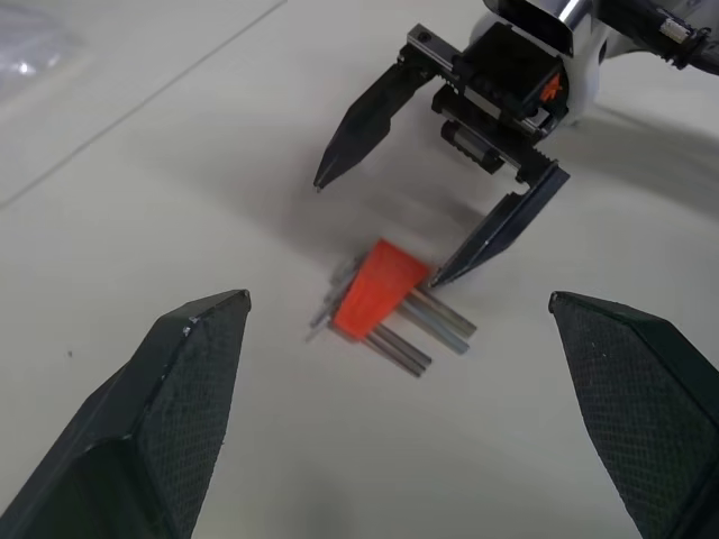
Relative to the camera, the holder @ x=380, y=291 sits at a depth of 0.20 meters.
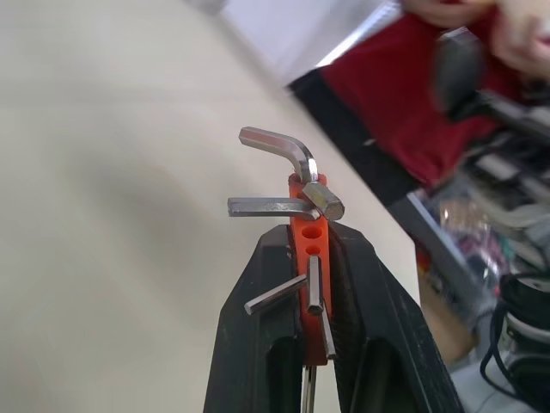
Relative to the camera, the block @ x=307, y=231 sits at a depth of 0.08 meters.
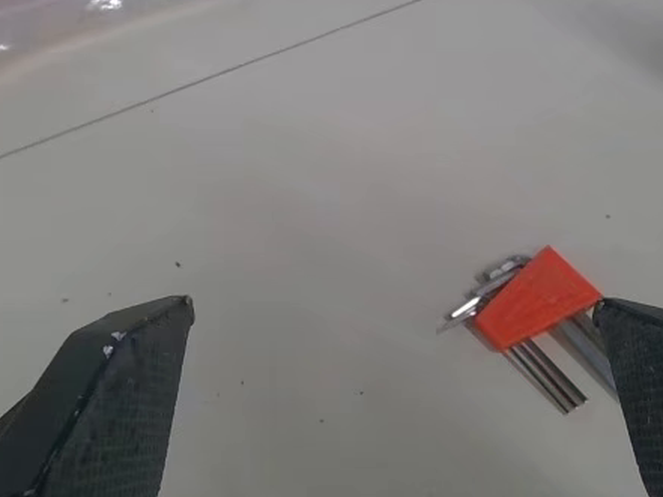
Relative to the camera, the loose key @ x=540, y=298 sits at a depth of 0.22 meters.
